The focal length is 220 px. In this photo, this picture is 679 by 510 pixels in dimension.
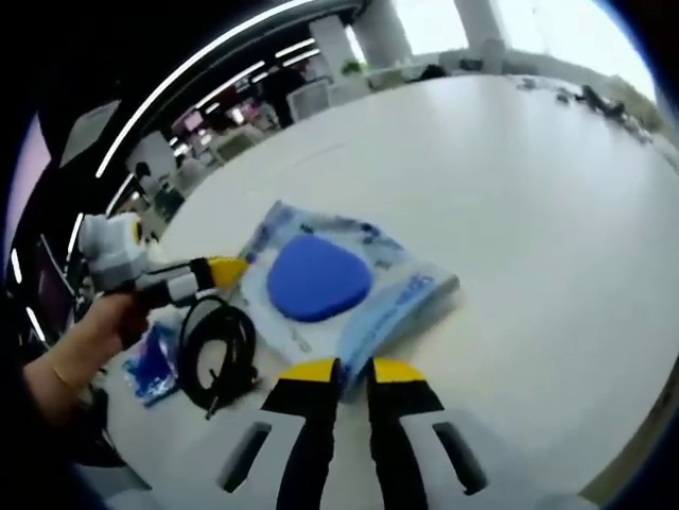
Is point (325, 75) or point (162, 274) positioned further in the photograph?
point (325, 75)

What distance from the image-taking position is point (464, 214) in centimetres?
18.4

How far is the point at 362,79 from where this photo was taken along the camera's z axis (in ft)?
7.962

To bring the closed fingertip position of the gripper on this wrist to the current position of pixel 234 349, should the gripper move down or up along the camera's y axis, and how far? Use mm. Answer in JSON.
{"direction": "down", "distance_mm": 22}

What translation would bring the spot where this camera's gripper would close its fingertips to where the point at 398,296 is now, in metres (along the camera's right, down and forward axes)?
(0.018, -0.033, 0.005)

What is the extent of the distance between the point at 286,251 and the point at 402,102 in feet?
1.971

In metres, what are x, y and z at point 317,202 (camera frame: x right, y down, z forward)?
(-0.042, -0.075, 0.288)

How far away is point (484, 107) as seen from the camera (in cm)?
35.4

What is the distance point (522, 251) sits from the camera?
13.8cm

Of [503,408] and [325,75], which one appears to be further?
[325,75]

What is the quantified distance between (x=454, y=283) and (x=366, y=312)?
6.0cm

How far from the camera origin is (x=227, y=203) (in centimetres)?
45.4

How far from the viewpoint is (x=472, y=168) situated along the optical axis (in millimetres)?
223

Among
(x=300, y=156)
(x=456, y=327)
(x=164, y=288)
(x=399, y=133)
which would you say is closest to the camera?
(x=456, y=327)

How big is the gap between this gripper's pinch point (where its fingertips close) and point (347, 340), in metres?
0.014

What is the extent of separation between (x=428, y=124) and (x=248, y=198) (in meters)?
0.380

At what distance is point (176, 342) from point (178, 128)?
370.2 cm

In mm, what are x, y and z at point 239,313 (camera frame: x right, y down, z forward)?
(-106, 53, 194)

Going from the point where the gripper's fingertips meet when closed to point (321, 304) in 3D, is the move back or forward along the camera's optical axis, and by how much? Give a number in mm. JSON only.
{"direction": "forward", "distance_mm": 28}

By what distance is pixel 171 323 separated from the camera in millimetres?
244

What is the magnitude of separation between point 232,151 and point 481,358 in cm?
247.8

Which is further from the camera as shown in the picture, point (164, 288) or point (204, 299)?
point (204, 299)

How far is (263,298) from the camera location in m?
0.190

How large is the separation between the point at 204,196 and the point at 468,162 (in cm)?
79.6

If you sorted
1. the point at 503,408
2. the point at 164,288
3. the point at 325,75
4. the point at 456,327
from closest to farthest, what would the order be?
1. the point at 503,408
2. the point at 456,327
3. the point at 164,288
4. the point at 325,75

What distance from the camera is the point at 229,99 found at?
2.204 meters

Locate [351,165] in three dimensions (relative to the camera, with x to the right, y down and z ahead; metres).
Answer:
(0.004, -0.146, 0.328)
